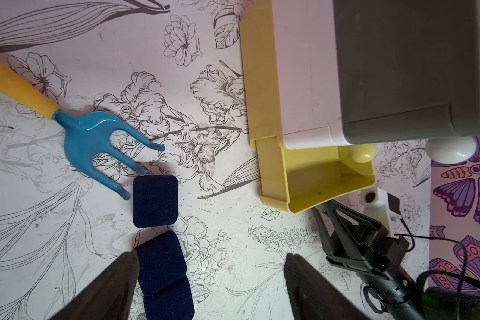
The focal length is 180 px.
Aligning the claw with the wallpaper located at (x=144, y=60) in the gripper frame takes 3.5 inches to the left and 3.5 inches up.
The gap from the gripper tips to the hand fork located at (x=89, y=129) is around 7.8 inches.
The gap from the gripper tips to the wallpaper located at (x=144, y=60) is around 9.5 inches.
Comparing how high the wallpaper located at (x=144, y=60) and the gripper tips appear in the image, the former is higher.
